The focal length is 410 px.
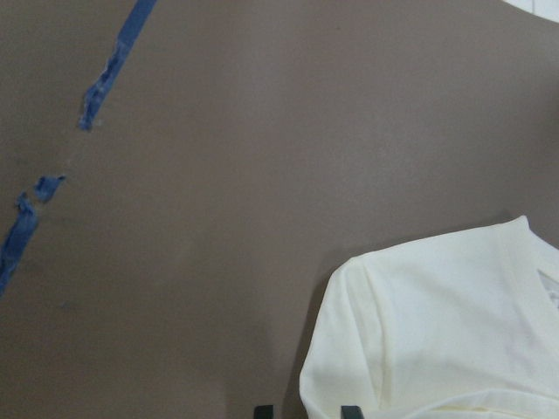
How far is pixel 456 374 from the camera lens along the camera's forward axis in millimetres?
245

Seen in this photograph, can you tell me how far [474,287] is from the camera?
0.28m

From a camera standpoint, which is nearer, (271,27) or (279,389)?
(279,389)

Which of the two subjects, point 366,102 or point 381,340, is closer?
point 381,340

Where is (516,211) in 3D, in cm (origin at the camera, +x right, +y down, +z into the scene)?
(19.7, 0.0, 33.8)

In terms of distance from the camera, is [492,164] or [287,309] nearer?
[287,309]

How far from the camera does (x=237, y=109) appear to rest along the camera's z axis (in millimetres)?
279

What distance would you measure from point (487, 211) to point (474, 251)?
0.05 m

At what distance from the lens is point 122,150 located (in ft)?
0.79

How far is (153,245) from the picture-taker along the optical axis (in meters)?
0.23

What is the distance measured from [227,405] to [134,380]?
4.9cm

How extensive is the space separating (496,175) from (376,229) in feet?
0.46

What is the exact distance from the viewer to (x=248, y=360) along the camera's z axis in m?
0.22

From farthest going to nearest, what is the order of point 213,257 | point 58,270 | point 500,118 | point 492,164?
point 500,118
point 492,164
point 213,257
point 58,270

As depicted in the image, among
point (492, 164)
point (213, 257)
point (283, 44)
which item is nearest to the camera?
point (213, 257)

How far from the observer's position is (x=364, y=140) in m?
0.31

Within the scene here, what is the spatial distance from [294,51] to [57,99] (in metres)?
0.17

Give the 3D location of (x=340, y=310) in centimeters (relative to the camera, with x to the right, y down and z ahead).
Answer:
(3.6, 5.9, 24.1)

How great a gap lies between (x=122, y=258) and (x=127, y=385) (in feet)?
0.21

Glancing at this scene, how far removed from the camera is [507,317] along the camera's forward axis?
0.28m

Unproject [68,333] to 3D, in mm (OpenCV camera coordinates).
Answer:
(-103, 60, 199)

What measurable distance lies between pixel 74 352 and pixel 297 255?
13.2 cm

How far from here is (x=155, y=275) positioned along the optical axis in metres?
0.22
